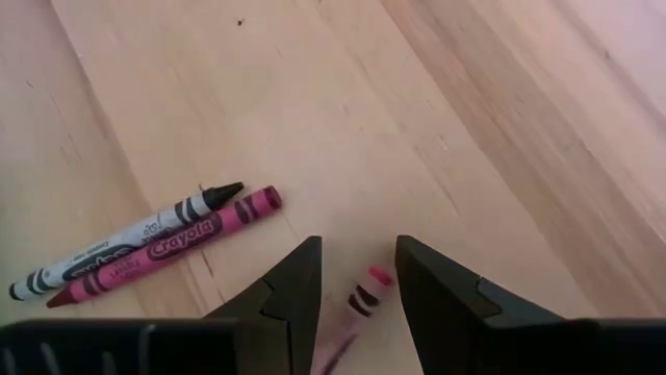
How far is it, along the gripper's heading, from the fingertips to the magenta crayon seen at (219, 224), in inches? roughly 0.2 in
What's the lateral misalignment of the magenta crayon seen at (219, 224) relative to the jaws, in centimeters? left by 4.8 cm
